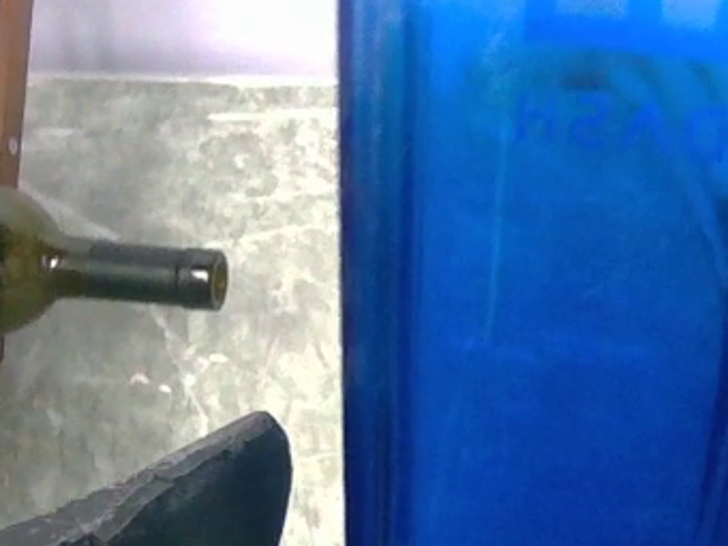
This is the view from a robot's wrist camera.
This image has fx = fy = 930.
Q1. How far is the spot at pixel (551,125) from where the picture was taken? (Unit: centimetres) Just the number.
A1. 7.3

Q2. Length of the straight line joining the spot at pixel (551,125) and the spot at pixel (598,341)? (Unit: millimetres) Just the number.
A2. 20

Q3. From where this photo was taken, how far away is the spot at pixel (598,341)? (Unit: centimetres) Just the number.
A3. 8.0

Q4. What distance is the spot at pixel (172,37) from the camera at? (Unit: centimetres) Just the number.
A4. 76.2

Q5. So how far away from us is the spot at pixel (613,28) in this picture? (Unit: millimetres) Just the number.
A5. 68

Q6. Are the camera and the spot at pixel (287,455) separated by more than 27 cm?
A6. no

